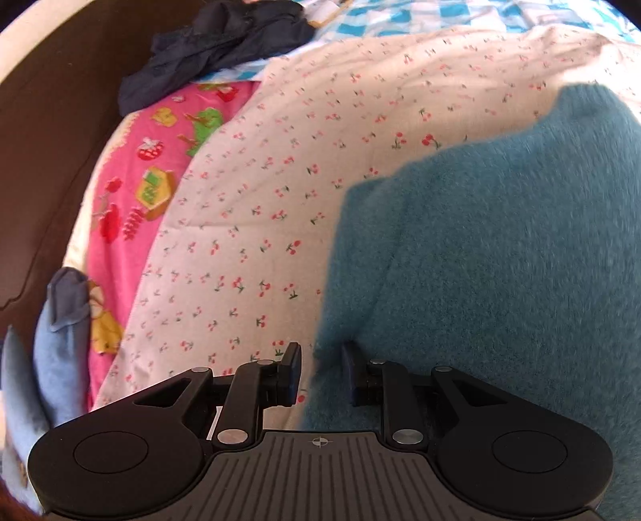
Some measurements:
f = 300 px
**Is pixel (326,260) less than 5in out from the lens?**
no

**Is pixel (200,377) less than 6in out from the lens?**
yes

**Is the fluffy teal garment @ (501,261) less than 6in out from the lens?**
yes

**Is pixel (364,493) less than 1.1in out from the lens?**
no

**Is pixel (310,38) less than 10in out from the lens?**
no

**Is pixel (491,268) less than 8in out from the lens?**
yes

